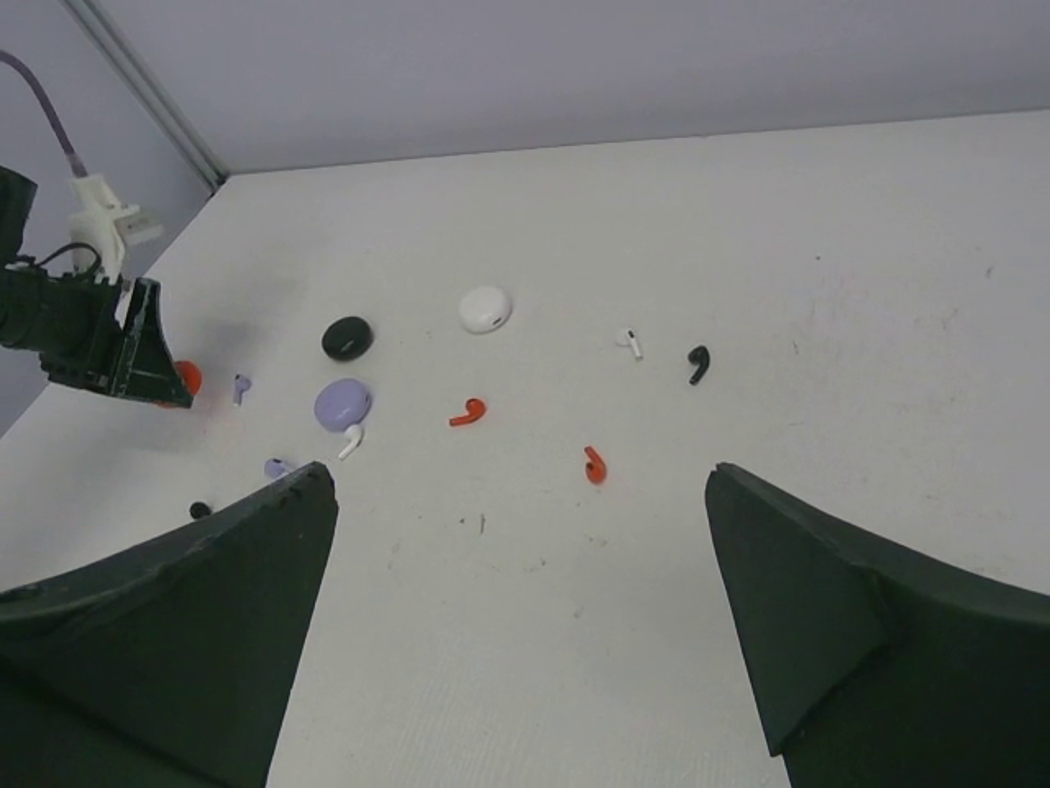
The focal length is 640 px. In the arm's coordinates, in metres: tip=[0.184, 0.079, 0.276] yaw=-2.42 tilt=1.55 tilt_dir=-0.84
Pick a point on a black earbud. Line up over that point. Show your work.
Black earbud: at (698, 357)
Going straight down, the gripper lands at: (662, 717)
Offset right in the image ≈ 0.057 m
Offset up in the image ≈ 0.247 m
Image right, in the arm's axes = (cos(yaw), sin(yaw)) = (cos(-2.42), sin(-2.42)) = (-0.751, -0.661)
Image up, in the arm's axes = (-sin(yaw), cos(yaw)) = (0.661, -0.751)
Move = offset right × image right + offset up × image up = 0.057 × (-0.751, -0.661) + 0.247 × (0.661, -0.751) = (0.120, -0.223) m
Goal = tip + move = (0.184, 0.079) + (0.120, -0.223) = (0.304, -0.144) m
Length of the move = √(0.120² + (-0.223)²) = 0.253 m
Lined up already (within 0.02 m)? 0.253 ≥ 0.02, so no
